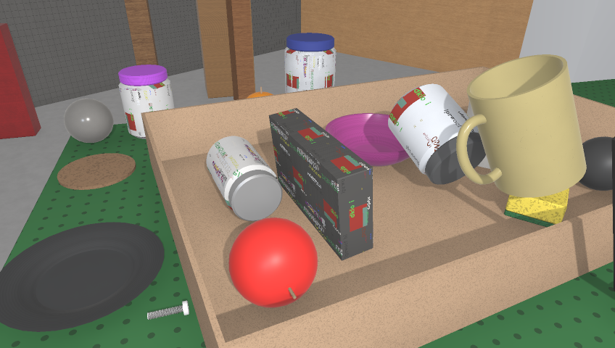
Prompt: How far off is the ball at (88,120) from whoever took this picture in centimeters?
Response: 59.7 centimeters

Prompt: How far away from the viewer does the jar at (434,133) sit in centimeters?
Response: 45.3 centimeters

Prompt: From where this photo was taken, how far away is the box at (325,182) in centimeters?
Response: 37.9 centimeters

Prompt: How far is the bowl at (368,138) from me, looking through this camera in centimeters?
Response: 63.4 centimeters

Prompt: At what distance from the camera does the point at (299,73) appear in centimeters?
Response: 63.6 centimeters

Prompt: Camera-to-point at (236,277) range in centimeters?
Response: 32.0 centimeters

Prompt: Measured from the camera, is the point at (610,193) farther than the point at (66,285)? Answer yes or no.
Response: yes

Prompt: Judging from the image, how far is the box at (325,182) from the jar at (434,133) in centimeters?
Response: 15.2 centimeters

